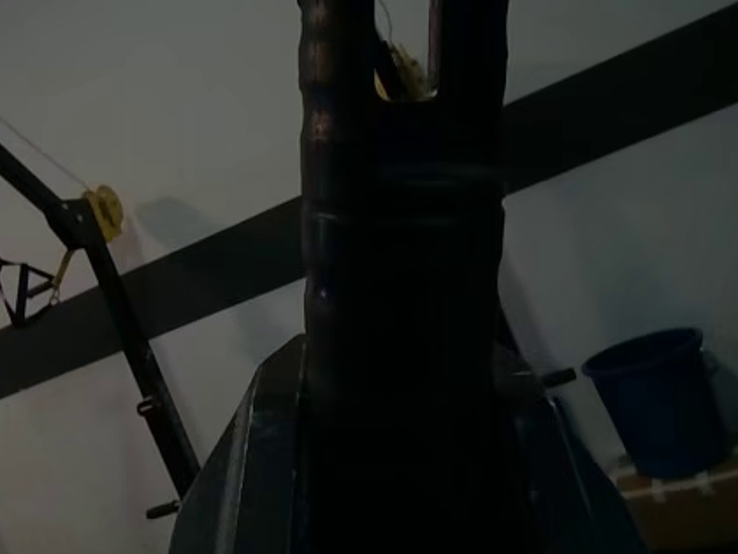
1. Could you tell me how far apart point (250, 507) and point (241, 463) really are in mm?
6 millimetres
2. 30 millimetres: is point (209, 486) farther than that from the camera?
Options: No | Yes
Yes
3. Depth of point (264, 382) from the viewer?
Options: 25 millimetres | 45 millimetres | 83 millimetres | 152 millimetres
83 millimetres
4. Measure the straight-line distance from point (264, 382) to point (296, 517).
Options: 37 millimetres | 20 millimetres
20 millimetres
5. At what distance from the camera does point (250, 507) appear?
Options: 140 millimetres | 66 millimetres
66 millimetres
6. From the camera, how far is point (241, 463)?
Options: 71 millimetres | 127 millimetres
71 millimetres
